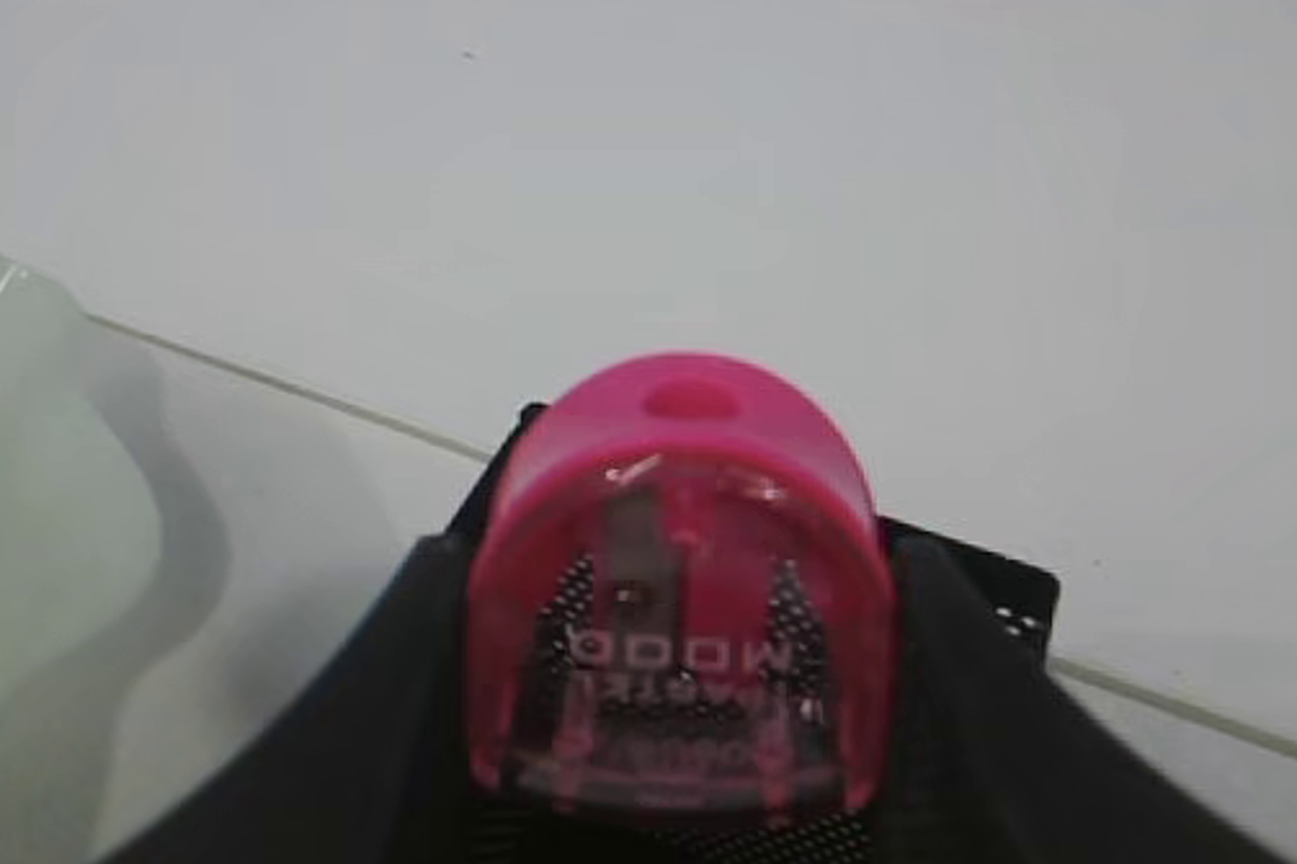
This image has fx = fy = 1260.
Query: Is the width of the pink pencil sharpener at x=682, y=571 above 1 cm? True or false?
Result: True
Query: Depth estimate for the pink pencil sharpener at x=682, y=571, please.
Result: Somewhere near 0.102 m.
